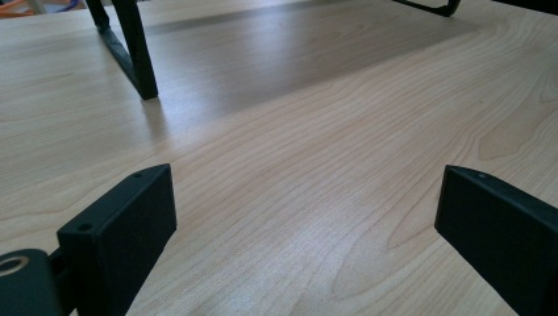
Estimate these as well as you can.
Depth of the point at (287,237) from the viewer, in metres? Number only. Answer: 0.173
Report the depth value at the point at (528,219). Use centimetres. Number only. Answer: 6.6
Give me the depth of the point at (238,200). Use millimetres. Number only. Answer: 193
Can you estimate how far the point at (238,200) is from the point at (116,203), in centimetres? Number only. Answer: 12.5
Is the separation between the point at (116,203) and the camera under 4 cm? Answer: Nope
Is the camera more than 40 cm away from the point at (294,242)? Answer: Nope
